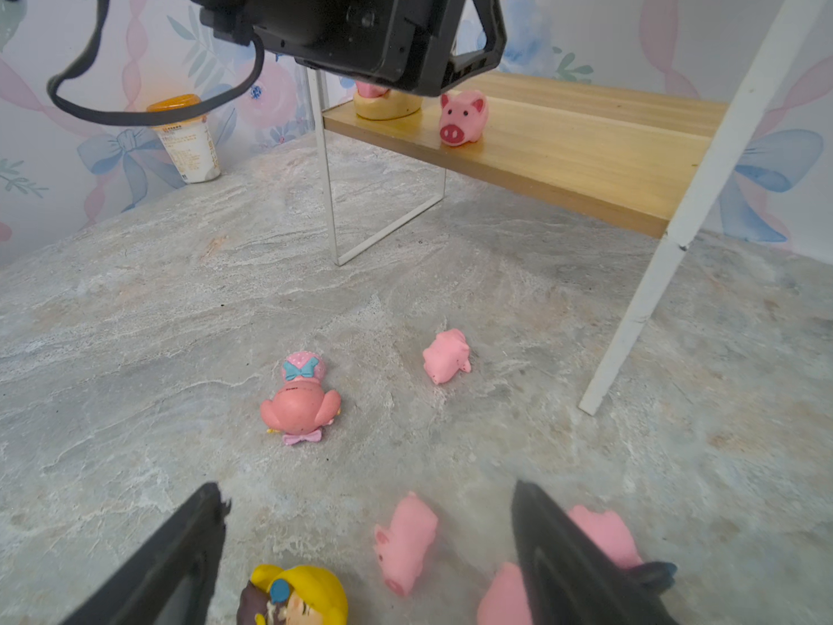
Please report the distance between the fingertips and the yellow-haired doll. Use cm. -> 14.3 cm
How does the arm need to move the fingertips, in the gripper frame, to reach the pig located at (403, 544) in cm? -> right: 1.5 cm, down: 12.6 cm, forward: 6.7 cm
